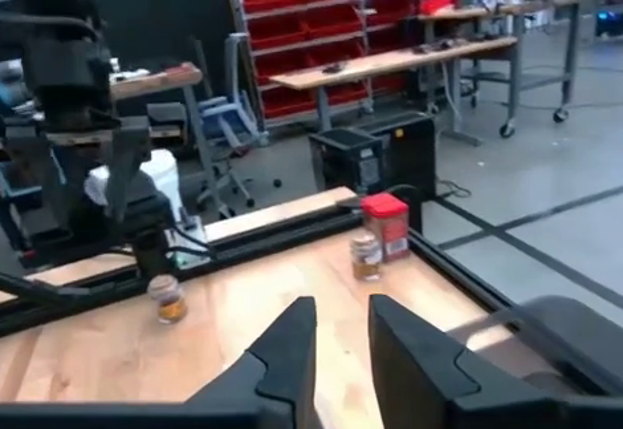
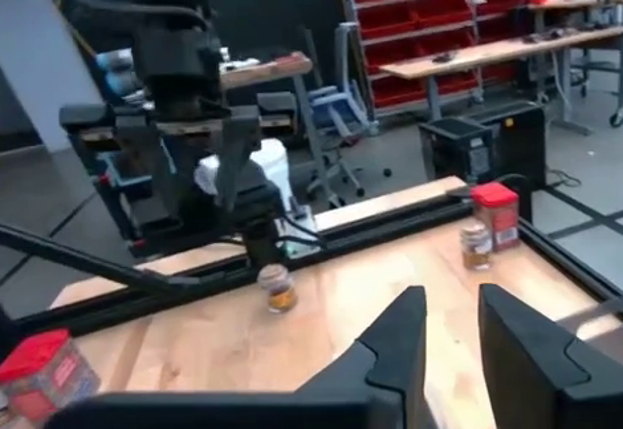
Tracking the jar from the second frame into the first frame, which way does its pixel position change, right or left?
left
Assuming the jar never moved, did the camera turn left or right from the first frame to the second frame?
left
